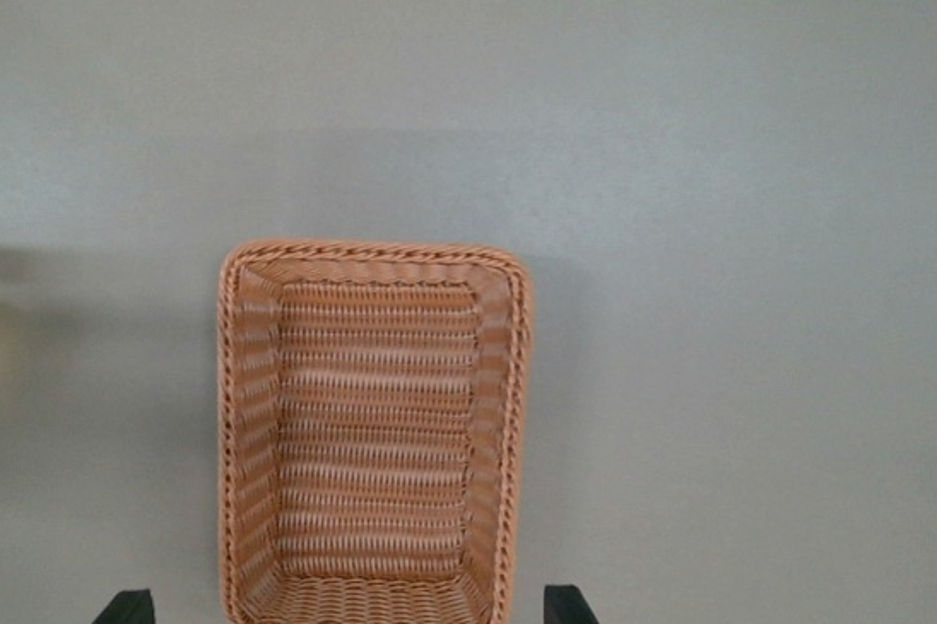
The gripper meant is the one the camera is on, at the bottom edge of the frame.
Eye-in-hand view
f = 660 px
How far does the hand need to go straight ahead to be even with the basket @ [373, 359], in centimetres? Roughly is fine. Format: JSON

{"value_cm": 42}

